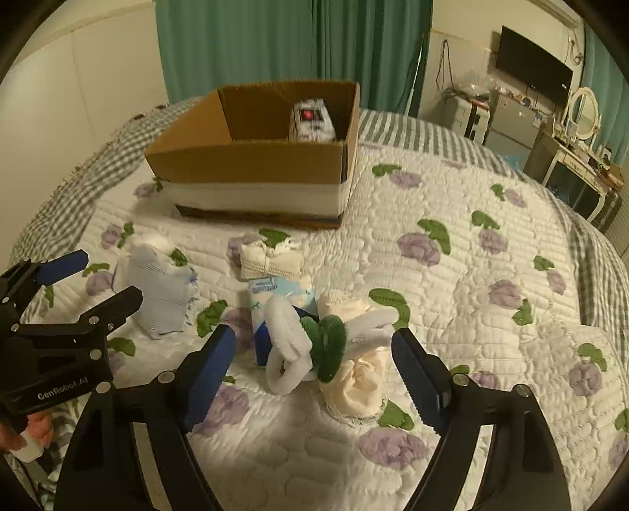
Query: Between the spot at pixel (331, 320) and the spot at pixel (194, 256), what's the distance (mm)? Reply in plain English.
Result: The distance is about 186 mm.
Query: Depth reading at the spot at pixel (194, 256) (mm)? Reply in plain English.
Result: 243 mm, roughly.
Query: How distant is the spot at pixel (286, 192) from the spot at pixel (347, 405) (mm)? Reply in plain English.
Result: Roughly 185 mm.
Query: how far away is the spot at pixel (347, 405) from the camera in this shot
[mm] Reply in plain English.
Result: It's 126 mm away.
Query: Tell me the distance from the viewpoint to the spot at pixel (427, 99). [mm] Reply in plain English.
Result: It's roughly 1509 mm from the lens.
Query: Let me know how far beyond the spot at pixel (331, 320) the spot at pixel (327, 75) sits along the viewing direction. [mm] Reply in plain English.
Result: Roughly 1529 mm farther from the camera.
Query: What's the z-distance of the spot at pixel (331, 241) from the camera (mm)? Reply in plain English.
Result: 256 mm or so.
